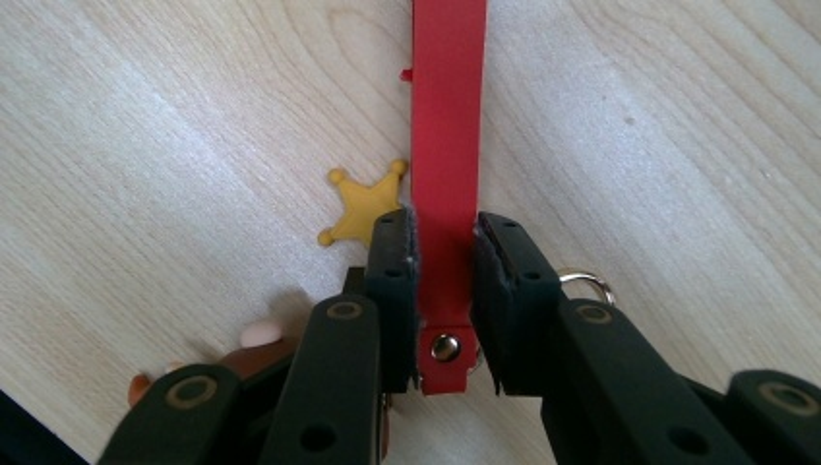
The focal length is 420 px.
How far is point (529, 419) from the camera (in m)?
0.122
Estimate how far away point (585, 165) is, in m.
0.111
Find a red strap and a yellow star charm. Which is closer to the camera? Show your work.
Red strap: at (448, 20), depth: about 8.1 cm
Yellow star charm: at (368, 202), depth: about 11.0 cm
Compare the depths: 8.1 < 11.0
Answer: red strap
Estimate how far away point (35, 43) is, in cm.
10.4
